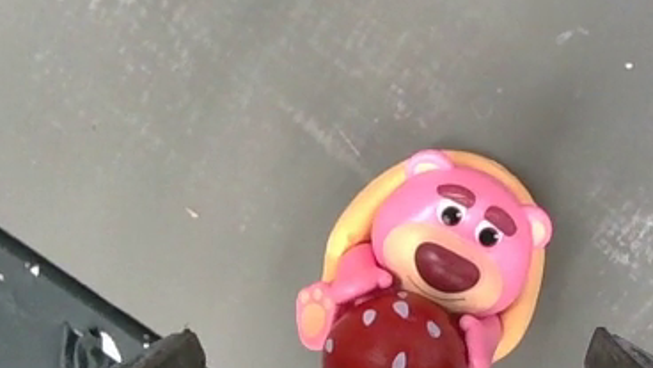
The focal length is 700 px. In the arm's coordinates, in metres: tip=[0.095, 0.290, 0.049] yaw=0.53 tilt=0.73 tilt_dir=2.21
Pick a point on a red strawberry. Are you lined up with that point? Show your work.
Red strawberry: pixel (394, 363)
Going straight down, the gripper lands at: (394, 349)
Error right in the picture ≈ 0.000 m
Error up in the picture ≈ -0.001 m
Picture right, in the arm's axes = (cos(yaw), sin(yaw)) = (cos(0.53), sin(0.53)) = (0.863, 0.506)
Picture up, in the arm's axes = (-sin(yaw), cos(yaw)) = (-0.506, 0.863)
Move = error right · picture right + error up · picture up = 0.000 · (0.863, 0.506) + (-0.001) · (-0.506, 0.863) = (0.001, -0.001) m
New position = tip + move = (0.095, 0.290) + (0.001, -0.001) = (0.096, 0.289) m
Length of the move = √(0.001² + (-0.001)²) = 0.001 m
Lined up (within 0.02 m)? 0.001 < 0.02, so yes
